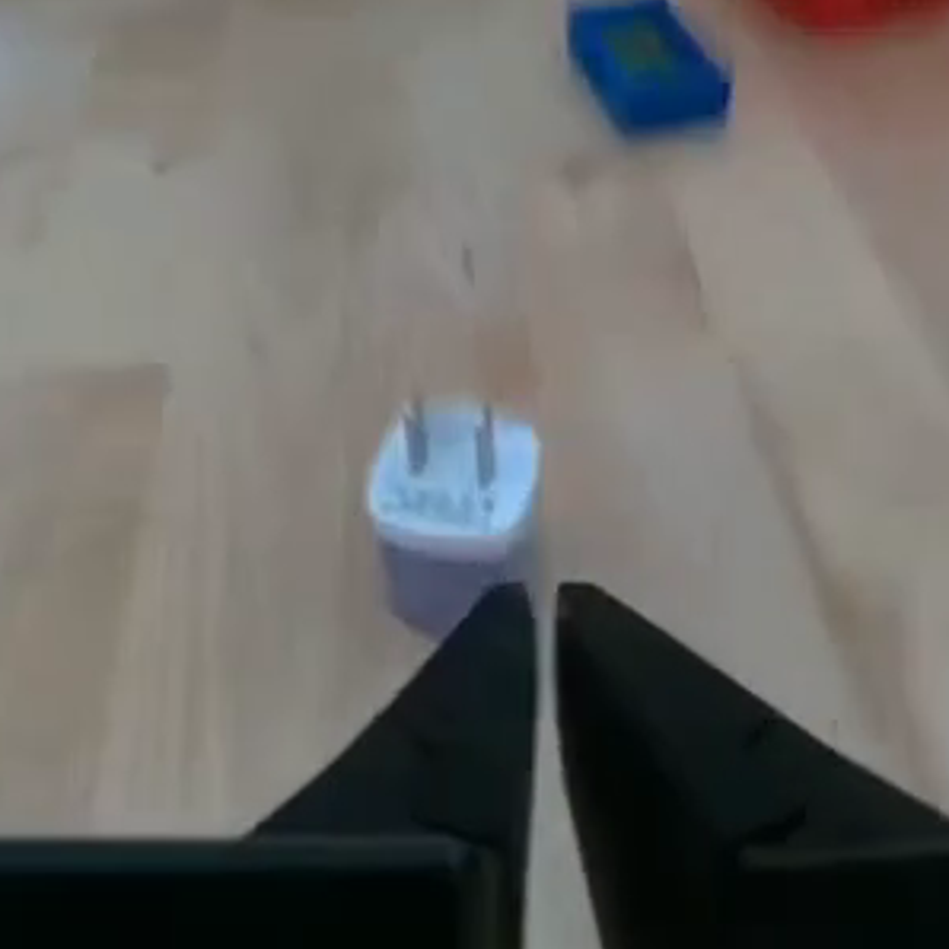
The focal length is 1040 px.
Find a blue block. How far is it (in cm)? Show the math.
Pixel: (654, 74)
Edges: (584, 74), (706, 53)
Span in the image = √((706 − 584)² + (74 − 53)²) = 124 px
True span ≈ 3.9 cm
Distance from the camera = focal length × true span / span in the image = 1040 × 3.9 / 124 = 32.7 cm
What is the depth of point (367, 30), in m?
0.380
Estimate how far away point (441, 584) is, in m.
0.191
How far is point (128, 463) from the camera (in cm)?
24.2
